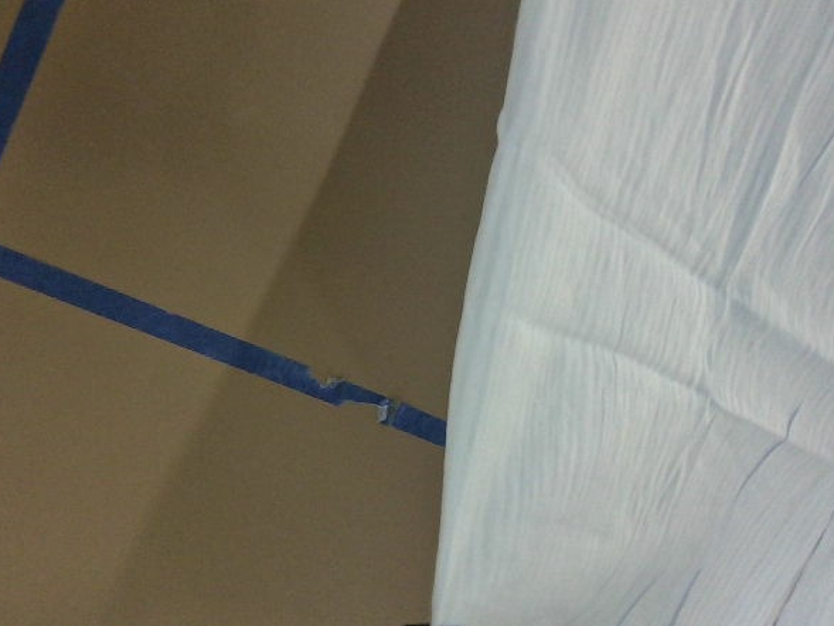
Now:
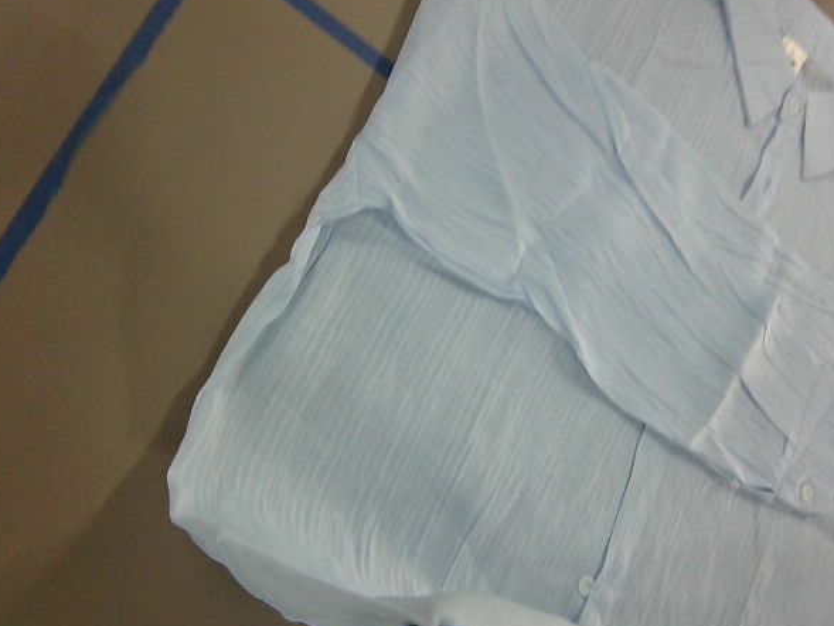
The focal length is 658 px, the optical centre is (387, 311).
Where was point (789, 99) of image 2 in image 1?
out of view
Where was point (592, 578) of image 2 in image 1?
out of view
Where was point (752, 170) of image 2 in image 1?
out of view
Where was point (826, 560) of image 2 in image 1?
out of view
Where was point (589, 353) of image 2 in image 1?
out of view
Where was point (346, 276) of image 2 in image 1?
out of view
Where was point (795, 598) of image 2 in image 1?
out of view
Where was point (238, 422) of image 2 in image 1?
out of view
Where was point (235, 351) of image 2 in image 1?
out of view
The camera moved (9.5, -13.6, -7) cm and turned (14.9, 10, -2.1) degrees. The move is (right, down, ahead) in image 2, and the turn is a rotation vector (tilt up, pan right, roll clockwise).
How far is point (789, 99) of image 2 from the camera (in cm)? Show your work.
In image 1: out of view, so can't triangulate
Depth ≈ 48.3 cm
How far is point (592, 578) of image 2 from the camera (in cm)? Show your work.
In image 1: out of view, so can't triangulate
Depth ≈ 40.4 cm
